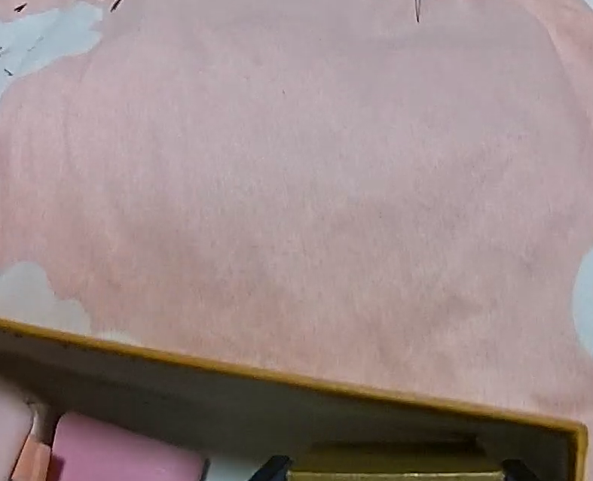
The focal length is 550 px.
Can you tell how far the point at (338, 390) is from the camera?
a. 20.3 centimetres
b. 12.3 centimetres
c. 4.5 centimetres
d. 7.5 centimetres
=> b.
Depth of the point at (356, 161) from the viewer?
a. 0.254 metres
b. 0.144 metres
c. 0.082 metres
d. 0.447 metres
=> a.
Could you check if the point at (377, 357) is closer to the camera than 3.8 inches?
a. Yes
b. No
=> b.
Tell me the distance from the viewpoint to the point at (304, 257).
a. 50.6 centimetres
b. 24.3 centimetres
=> b.
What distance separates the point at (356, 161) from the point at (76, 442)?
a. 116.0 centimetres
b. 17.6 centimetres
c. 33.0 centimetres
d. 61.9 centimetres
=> b.
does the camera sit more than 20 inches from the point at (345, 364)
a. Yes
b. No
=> b.
